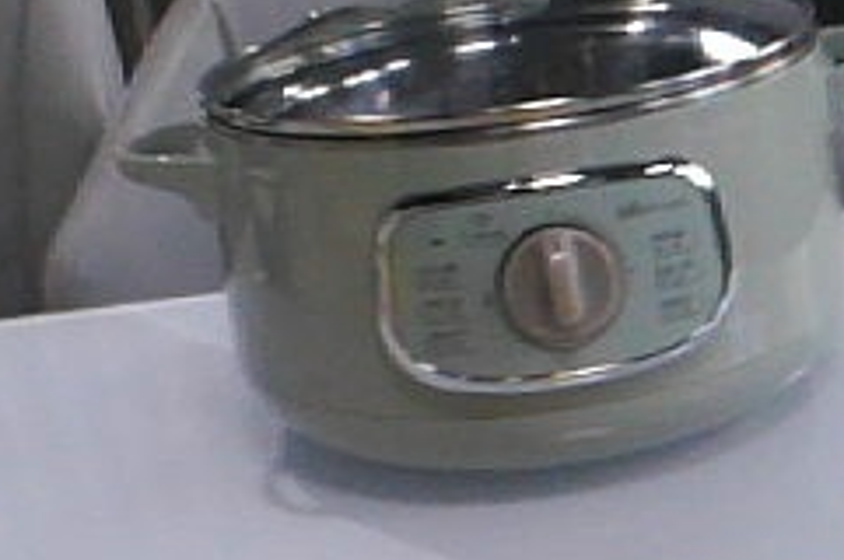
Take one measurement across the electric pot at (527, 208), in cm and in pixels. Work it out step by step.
Actual size ≈ 25.9 cm
Edges: (203, 84), (835, 323)
Apparent size = √((835 - 203)² + (323 - 84)²) = 676 px
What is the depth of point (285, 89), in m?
0.642
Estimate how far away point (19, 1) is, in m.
1.479
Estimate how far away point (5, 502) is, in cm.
68.9
